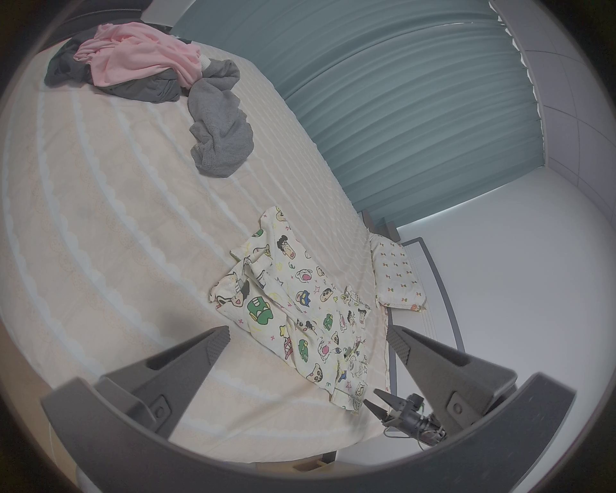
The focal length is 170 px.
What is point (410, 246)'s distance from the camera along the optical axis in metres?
1.430

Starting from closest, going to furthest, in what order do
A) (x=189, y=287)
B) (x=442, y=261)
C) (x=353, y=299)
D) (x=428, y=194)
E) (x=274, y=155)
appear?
(x=189, y=287)
(x=274, y=155)
(x=353, y=299)
(x=442, y=261)
(x=428, y=194)

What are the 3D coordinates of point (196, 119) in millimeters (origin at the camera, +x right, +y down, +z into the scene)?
(-242, -279, 267)

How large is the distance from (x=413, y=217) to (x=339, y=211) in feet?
3.995

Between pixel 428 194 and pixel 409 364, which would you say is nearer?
pixel 409 364

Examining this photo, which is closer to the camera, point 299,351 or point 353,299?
point 299,351

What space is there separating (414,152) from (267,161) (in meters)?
1.405

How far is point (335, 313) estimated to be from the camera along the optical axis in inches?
18.85

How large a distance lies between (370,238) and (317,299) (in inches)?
42.06

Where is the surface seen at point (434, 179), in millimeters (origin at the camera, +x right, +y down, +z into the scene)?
(1228, -650, 1296)

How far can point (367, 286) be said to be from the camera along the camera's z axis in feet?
2.862

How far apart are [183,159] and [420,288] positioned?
138.7cm

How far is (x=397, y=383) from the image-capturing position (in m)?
0.712

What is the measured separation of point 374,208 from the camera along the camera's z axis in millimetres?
1702

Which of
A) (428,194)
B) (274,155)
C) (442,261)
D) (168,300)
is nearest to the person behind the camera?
(168,300)

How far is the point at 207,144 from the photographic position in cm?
24.6

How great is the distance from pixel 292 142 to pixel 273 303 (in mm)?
746

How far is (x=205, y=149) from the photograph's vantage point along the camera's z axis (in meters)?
0.244

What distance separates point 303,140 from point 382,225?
4.259 ft

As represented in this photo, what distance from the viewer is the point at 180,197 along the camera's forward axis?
223 mm

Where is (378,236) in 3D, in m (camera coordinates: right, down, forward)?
(0.601, -0.083, 1.335)

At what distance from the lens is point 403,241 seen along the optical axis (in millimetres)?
1554
